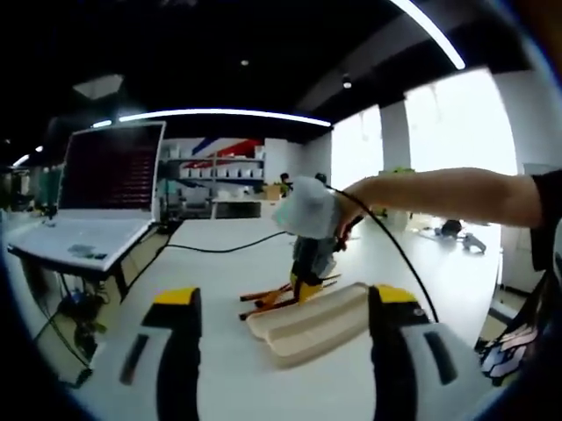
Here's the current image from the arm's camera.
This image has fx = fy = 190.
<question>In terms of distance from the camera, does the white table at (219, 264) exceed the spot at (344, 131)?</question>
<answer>no</answer>
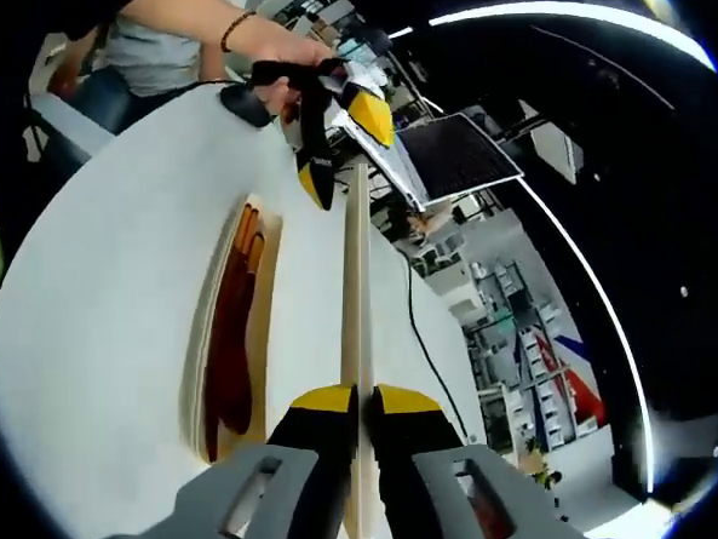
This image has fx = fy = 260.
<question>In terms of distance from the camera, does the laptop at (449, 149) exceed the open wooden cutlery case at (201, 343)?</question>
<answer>yes</answer>
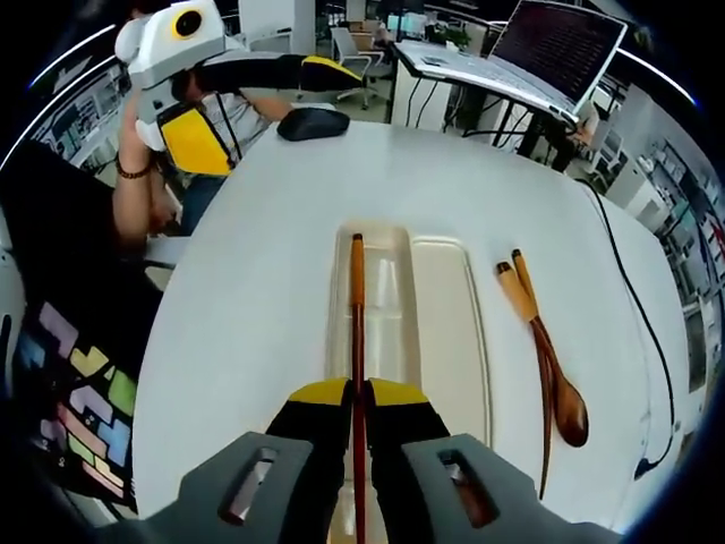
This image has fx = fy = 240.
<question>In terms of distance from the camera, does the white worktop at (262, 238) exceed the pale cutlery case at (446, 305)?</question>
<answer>yes</answer>
